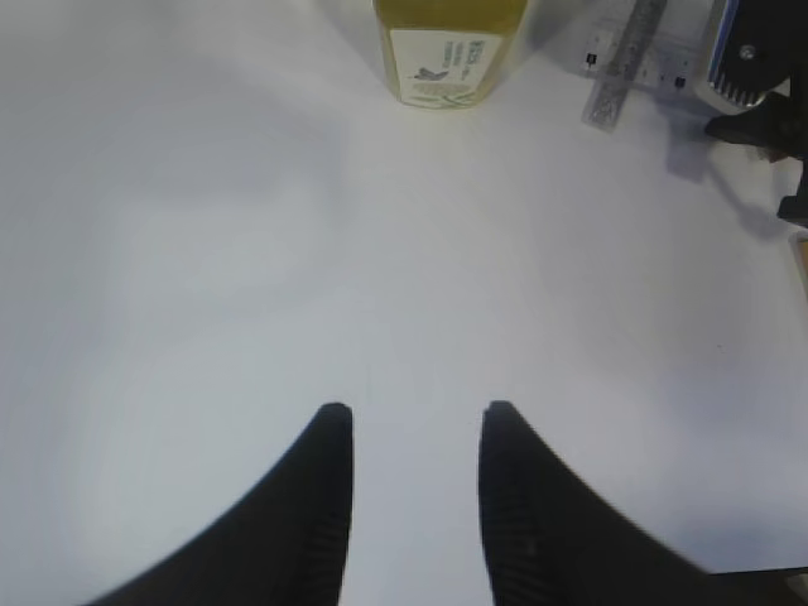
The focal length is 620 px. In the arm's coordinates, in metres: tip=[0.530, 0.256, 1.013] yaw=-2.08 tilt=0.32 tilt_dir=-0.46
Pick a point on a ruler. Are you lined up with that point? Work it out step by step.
Ruler: pixel (625, 62)
Spot straight below the gripper: (416, 317)
Offset right in the picture ≈ 0.116 m
Offset up in the picture ≈ 0.146 m
Picture right, in the arm's axes = (cos(yaw), sin(yaw)) = (cos(-2.08), sin(-2.08)) = (-0.487, -0.873)
Picture up, in the arm's axes = (-sin(yaw), cos(yaw)) = (0.873, -0.487)
Move = offset right × picture right + offset up × picture up = 0.116 × (-0.487, -0.873) + 0.146 × (0.873, -0.487) = (0.071, -0.172) m
Goal = tip + move = (0.530, 0.256) + (0.071, -0.172) = (0.601, 0.084) m
Length of the move = √(0.071² + (-0.172)²) = 0.186 m
Lined up (within 0.02 m)? 0.186 ≥ 0.02, so no
